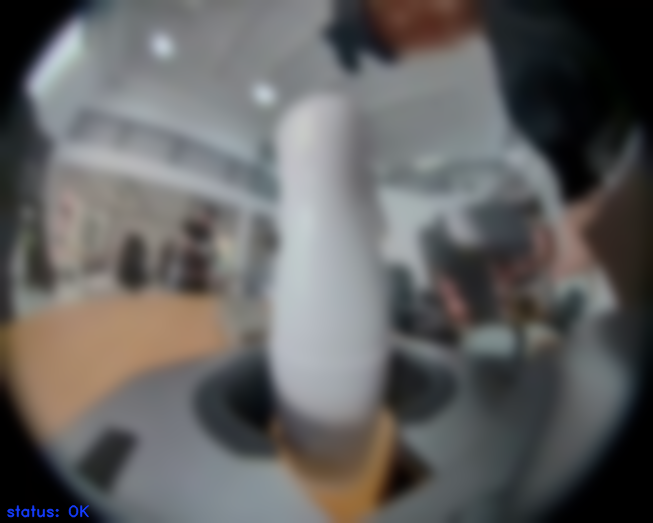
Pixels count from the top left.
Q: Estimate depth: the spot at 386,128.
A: 5.43 meters
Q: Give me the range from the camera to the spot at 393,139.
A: 5.87 meters
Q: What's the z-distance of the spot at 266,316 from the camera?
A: 0.44 meters
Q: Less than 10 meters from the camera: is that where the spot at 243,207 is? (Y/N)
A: Y
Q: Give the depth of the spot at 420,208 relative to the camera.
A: 2.64 meters
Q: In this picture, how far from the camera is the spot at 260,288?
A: 1.72 meters
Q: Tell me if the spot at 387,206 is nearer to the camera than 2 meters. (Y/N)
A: N
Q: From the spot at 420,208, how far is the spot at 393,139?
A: 5.86 meters
